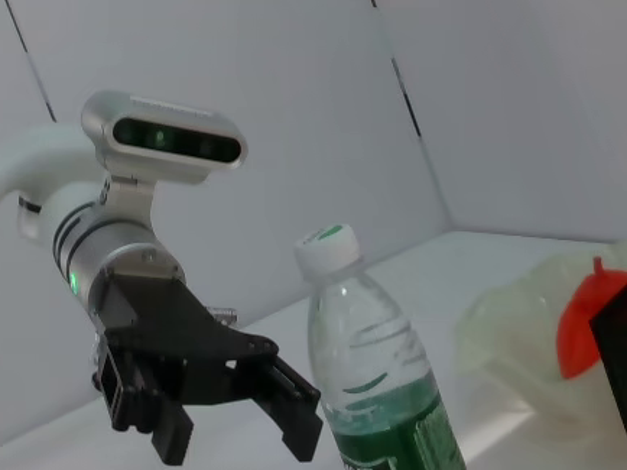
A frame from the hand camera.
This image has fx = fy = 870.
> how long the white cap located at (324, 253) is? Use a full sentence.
In the real world, the longest dimension of the white cap located at (324, 253) is about 3.3 cm.
